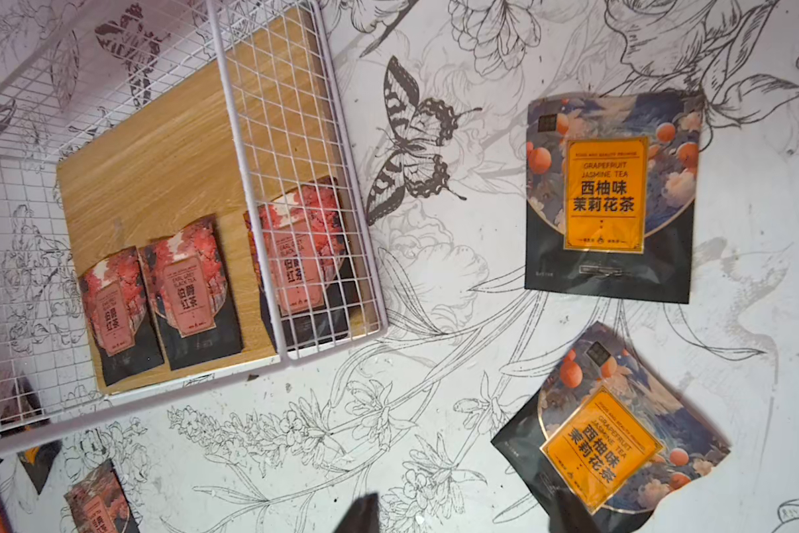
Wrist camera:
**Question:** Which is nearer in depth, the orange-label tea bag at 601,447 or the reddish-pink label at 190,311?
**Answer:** orange-label tea bag

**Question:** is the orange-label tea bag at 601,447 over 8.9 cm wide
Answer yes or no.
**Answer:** no

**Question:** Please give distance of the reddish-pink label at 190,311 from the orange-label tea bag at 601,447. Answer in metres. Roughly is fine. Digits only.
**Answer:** 0.29

